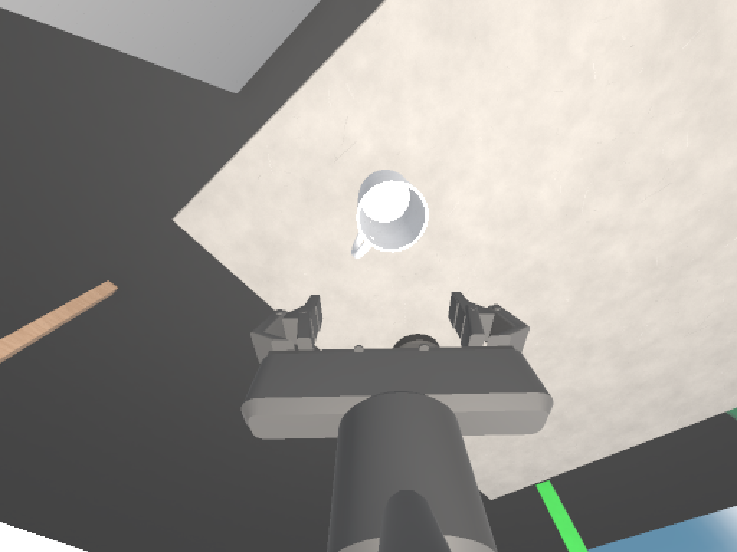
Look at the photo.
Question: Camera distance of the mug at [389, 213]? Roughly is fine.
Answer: About 0.38 m

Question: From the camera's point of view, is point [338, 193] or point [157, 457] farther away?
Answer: Point [157, 457]

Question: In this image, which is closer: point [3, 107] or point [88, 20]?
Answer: Point [88, 20]

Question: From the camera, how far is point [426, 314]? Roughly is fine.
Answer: About 0.46 m

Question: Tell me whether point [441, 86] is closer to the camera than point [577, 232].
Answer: Yes

